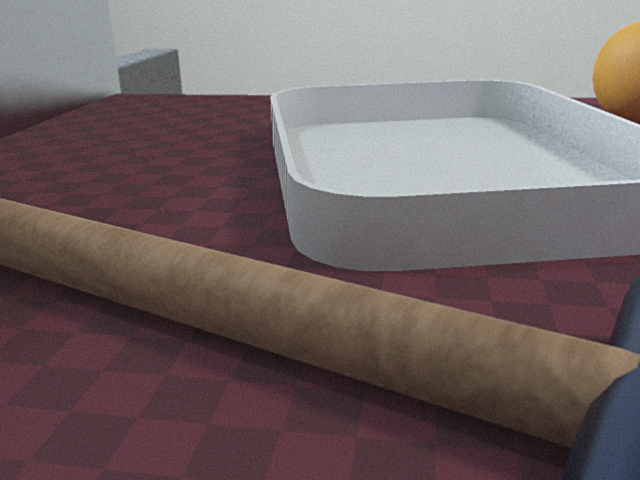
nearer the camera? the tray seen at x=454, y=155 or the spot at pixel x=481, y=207 The spot at pixel x=481, y=207.
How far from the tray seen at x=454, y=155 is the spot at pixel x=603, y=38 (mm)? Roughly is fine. 2530 mm.
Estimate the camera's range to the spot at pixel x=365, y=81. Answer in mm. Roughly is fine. 3192 mm.
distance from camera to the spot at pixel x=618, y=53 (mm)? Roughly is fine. 429 mm.
